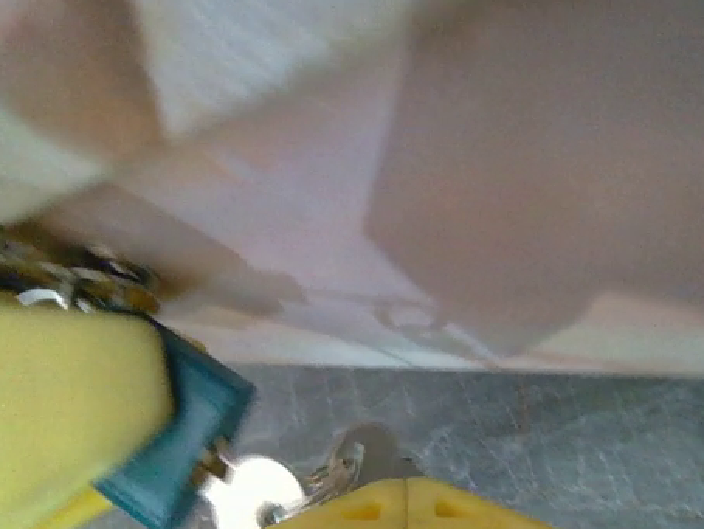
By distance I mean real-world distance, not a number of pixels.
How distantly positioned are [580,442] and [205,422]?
0.354ft

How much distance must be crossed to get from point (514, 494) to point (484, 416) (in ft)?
0.075

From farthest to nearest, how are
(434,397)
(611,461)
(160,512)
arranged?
1. (434,397)
2. (611,461)
3. (160,512)

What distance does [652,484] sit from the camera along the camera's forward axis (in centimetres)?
13.8

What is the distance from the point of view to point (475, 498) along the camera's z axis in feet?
0.262

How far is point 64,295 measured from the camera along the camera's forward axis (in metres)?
0.086

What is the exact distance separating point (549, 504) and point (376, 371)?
0.074m

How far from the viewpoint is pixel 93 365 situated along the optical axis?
78 millimetres

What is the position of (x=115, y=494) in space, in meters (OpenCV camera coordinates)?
(-0.033, 0.033, 0.088)

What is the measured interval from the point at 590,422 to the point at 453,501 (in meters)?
0.087

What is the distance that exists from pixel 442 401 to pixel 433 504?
0.110 m

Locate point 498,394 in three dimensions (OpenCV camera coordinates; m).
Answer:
(0.043, 0.038, 0.172)

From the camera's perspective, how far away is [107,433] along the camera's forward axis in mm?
77

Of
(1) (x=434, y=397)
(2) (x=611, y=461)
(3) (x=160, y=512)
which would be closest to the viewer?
(3) (x=160, y=512)

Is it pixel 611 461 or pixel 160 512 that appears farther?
pixel 611 461

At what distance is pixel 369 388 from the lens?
8.30 inches

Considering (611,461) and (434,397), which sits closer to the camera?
(611,461)

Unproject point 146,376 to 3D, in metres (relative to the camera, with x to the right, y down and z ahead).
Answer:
(-0.026, 0.014, 0.080)

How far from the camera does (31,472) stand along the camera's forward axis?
7.4cm

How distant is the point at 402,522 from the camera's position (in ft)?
0.243

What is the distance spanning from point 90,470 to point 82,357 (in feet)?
0.046

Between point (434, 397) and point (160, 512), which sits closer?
point (160, 512)

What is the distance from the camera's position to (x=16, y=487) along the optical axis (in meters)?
0.074
